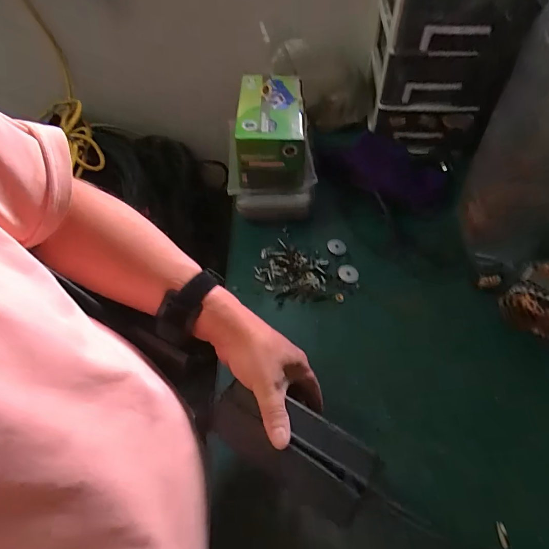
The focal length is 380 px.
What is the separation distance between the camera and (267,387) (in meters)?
0.338

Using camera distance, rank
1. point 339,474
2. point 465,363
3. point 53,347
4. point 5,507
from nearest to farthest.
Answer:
1. point 5,507
2. point 53,347
3. point 339,474
4. point 465,363

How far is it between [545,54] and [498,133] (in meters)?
0.102

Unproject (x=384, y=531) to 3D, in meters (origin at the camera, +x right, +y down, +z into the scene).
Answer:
(0.107, 0.249, 0.401)

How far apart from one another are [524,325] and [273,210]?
37.9cm

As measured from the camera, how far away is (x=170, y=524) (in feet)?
0.893

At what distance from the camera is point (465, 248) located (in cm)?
56.6

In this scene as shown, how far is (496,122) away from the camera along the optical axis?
1.681ft

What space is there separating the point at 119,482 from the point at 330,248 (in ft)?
1.426

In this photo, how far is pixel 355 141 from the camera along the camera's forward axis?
71.2 cm

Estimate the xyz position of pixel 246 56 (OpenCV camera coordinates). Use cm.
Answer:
(-5.7, -44.1, 72.3)

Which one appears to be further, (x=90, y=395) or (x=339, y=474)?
(x=339, y=474)

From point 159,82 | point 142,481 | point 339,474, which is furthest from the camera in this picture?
point 159,82

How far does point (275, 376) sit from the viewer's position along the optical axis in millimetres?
346

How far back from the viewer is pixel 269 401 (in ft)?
1.109

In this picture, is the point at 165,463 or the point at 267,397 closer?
the point at 165,463

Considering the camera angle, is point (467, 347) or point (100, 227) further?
point (467, 347)

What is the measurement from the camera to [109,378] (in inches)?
9.71

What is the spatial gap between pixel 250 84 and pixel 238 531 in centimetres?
60.0

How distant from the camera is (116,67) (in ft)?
3.202

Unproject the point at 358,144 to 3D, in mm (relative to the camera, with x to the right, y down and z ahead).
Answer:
(163, -255, 719)

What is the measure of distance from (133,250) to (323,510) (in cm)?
32.5

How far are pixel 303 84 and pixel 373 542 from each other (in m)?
0.663
